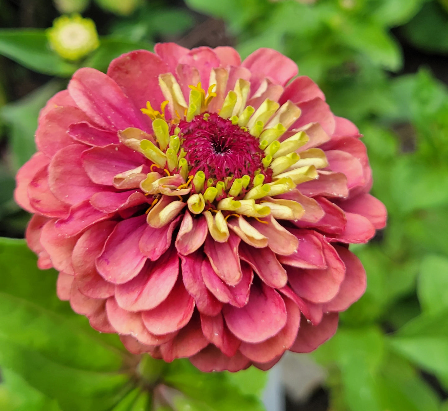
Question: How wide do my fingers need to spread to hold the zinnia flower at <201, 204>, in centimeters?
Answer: ~6.7 centimeters

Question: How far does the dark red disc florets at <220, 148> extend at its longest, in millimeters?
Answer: ~20 millimeters

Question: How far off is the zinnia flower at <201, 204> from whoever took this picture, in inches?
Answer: ~4.6 inches

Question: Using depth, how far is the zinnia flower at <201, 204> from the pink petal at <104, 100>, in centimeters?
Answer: ~2.8 centimeters

